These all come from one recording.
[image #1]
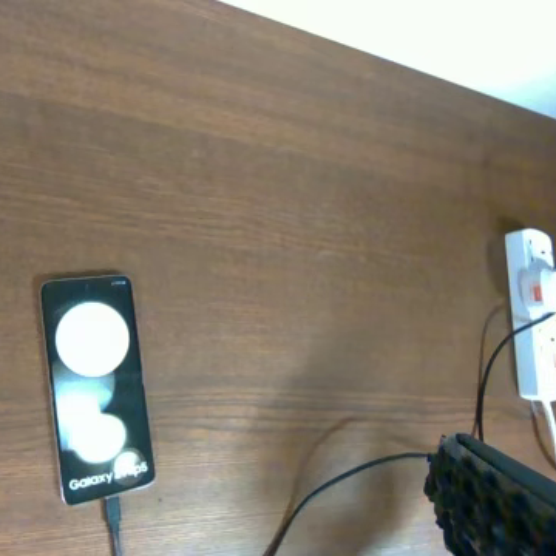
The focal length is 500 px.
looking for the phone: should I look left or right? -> left
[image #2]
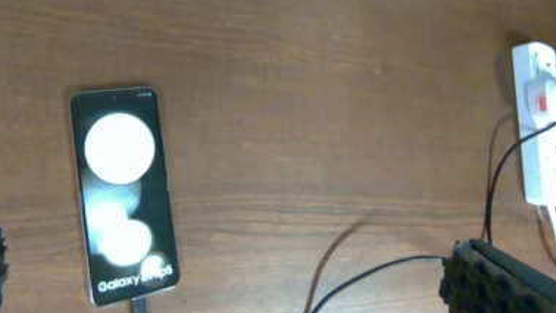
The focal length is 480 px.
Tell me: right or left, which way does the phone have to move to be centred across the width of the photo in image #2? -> right
